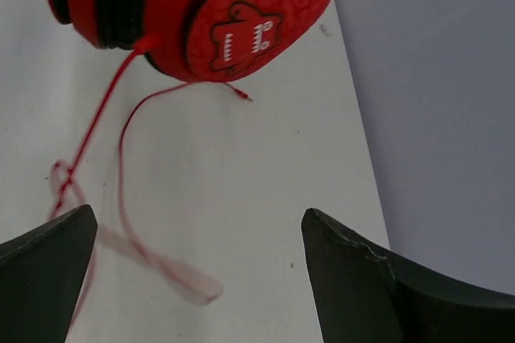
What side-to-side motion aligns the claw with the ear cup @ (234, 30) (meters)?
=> right: 0.015 meters
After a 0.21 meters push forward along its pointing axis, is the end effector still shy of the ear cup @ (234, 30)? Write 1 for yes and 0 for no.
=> 0
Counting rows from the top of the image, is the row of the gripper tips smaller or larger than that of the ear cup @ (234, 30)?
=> larger
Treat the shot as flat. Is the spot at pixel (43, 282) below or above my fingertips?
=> below
